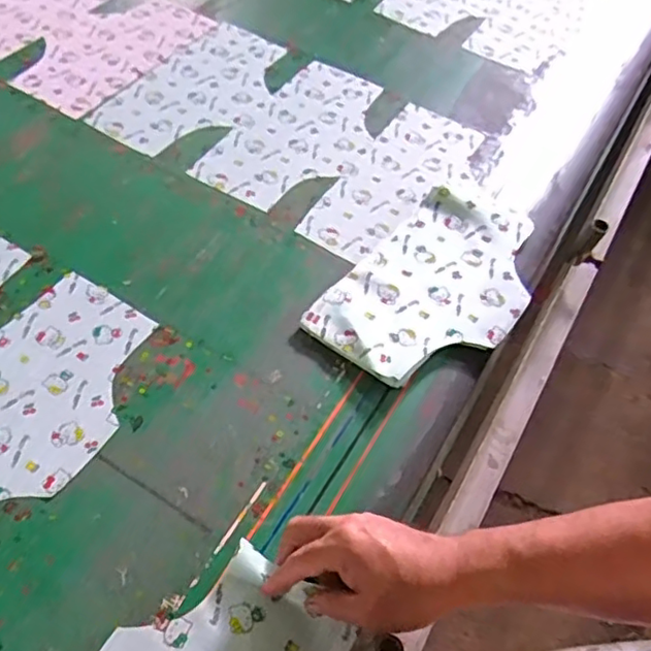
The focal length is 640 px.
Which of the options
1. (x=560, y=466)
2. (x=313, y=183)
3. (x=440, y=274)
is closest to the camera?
(x=440, y=274)

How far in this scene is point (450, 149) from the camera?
3.117 feet

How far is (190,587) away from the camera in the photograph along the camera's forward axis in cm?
49.9

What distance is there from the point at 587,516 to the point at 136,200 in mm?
620

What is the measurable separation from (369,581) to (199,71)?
81.7 cm

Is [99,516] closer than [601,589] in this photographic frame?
No

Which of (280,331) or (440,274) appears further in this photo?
(440,274)

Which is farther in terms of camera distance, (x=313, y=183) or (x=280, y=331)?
(x=313, y=183)

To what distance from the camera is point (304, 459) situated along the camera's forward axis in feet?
1.950

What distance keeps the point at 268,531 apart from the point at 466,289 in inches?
14.70

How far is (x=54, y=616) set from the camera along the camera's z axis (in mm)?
467

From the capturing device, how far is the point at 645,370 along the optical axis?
202.0cm

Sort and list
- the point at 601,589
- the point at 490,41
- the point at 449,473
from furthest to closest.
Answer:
the point at 490,41, the point at 449,473, the point at 601,589

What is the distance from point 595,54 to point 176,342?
3.163 ft

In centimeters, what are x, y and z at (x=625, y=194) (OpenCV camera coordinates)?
(40.0, -16.9, 92.5)

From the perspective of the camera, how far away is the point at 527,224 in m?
0.852

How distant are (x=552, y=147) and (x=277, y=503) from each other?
727 millimetres

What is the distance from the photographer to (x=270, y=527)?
1.770 feet

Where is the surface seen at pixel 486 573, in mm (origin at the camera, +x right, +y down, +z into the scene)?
(112, 175, 440)

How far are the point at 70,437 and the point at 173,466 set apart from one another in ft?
0.330

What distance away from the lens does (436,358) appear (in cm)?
69.1

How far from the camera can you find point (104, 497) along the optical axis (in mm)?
539

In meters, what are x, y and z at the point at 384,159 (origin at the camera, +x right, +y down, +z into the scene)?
(0.076, -0.218, 0.910)
